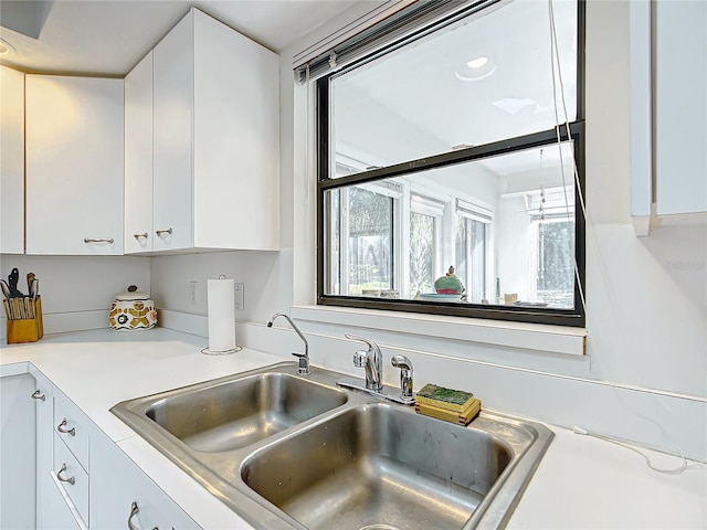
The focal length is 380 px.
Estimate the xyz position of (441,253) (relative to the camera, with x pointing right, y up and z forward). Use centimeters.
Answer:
(35, 5, 149)

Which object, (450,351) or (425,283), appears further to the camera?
(425,283)

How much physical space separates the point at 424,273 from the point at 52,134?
185 cm

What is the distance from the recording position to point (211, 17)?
4.59 feet

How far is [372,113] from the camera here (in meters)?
1.65

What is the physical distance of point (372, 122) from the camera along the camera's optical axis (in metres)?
1.66

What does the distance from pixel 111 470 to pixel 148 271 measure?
1845mm

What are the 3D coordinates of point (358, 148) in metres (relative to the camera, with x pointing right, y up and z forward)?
(0.02, 0.52, 1.67)

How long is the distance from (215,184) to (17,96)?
3.80 ft

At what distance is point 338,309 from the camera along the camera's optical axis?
141cm

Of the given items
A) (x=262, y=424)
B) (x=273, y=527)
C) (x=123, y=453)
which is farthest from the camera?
(x=262, y=424)

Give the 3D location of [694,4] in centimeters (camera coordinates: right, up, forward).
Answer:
(42, 32, 46)

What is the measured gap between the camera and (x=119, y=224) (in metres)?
1.86

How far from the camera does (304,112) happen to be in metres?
1.61

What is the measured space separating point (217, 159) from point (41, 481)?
1357mm

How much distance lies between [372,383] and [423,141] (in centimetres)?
89

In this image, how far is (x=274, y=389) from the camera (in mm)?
1311

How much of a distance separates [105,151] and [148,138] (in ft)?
1.24

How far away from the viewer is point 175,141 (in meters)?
1.45

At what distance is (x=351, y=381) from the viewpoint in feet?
3.92

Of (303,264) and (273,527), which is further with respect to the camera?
(303,264)

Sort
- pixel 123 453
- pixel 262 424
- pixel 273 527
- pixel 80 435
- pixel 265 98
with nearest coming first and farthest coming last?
pixel 273 527
pixel 123 453
pixel 80 435
pixel 262 424
pixel 265 98

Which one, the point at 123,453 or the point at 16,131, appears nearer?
the point at 123,453
